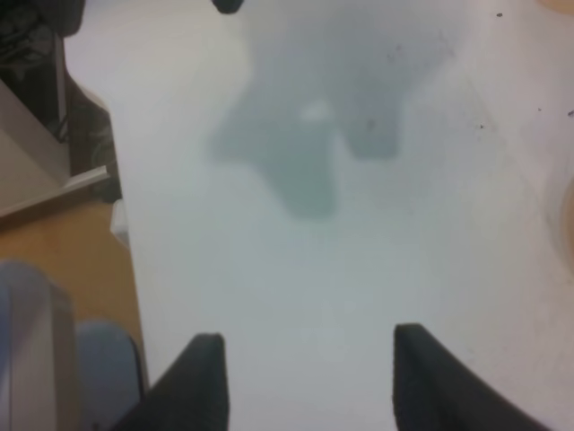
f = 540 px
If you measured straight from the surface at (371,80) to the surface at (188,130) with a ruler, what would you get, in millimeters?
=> around 111mm
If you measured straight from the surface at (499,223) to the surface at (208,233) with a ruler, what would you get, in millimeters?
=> around 141mm
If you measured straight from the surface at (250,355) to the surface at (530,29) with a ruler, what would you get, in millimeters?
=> around 240mm
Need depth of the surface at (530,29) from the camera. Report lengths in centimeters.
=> around 31.5cm
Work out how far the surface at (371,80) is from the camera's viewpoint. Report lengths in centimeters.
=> around 32.0cm
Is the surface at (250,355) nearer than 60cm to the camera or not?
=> yes
